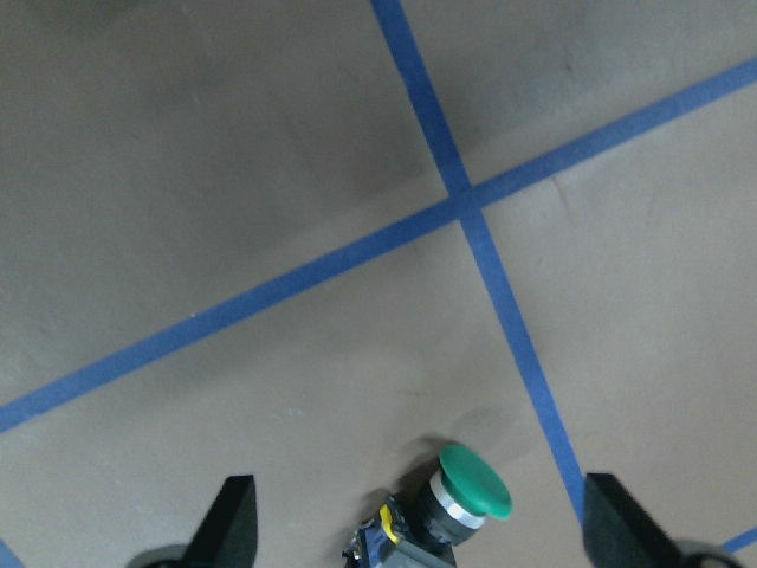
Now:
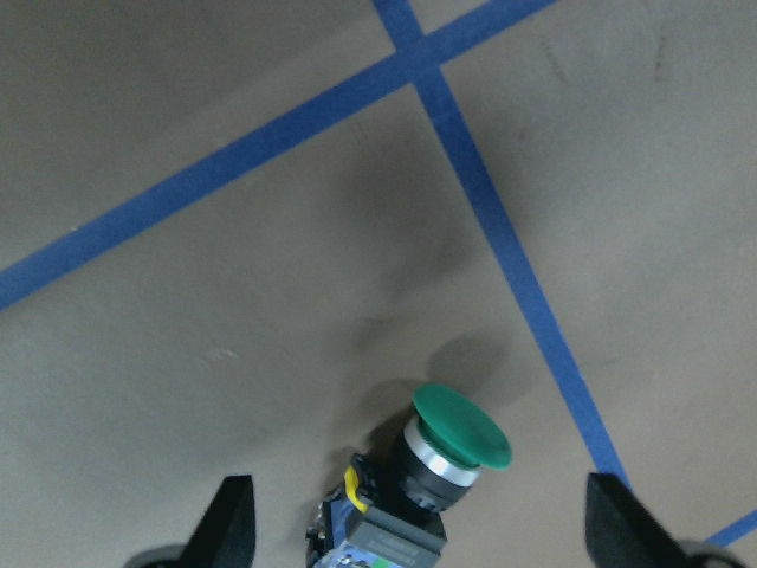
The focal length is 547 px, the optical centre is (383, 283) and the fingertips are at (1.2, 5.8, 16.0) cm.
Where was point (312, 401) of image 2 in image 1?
[358, 452]
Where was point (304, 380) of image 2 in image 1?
[353, 435]
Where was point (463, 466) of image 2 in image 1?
[473, 513]
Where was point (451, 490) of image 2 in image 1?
[463, 531]
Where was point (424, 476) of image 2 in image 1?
[444, 519]
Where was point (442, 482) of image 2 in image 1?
[458, 524]
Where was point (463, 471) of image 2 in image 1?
[473, 517]
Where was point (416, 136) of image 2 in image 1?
[458, 259]
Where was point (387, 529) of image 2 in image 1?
[413, 558]
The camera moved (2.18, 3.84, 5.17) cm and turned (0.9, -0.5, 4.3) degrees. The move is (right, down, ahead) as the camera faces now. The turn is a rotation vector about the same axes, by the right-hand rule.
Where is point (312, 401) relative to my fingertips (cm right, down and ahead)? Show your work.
In image 1: (358, 452)
Lens distortion: small
Without the rotation = (358, 452) rotated by (-0.9, 0.5, -4.3) degrees = (376, 463)
Disparity in x = 376 - 312 = 64 px
Pixels from centre = 376 - 383 = -7 px
Depth = (focal length * move right - pixels from centre * move ahead) / disparity = (547 * 2.18 - (-7) * 5.17) / 64 = (1192.46 - (-36.19)) / 64 = 1228.65 / 64 = 19.2 cm
Right of the camera = (x - centre x) * depth / focal length = (312 - 383) * 19.2 / 547 = -2.5 cm
Down from the camera = (y - centre y) * depth / focal length = (401 - 283) * 19.2 / 547 = 4.1 cm
Offset = (right, down, depth) - fingertips = (-2.5, 4.1, 19.2) - (1.2, 5.8, 16.0) = (-3.7, -1.7, 3.2) cm
Between the fingers? no
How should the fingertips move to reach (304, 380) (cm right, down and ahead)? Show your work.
In image 1: (353, 435)
Lens distortion: small
Without the rotation = (353, 435) rotated by (-0.9, 0.5, -4.3) degrees = (370, 446)
Disparity in x = 370 - 304 = 66 px
Pixels from centre = 370 - 383 = -13 px
Depth = (focal length * move right - pixels from centre * move ahead) / disparity = (547 * 2.18 - (-13) * 5.17) / 66 = (1192.46 - (-67.21)) / 66 = 1259.67 / 66 = 19.1 cm
Right of the camera = (x - centre x) * depth / focal length = (304 - 383) * 19.1 / 547 = -2.8 cm
Down from the camera = (y - centre y) * depth / focal length = (380 - 283) * 19.1 / 547 = 3.4 cm
Offset = (right, down, depth) - fingertips = (-2.8, 3.4, 19.1) - (1.2, 5.8, 16.0) = (-4.0, -2.4, 3.1) cm
Between the fingers? no
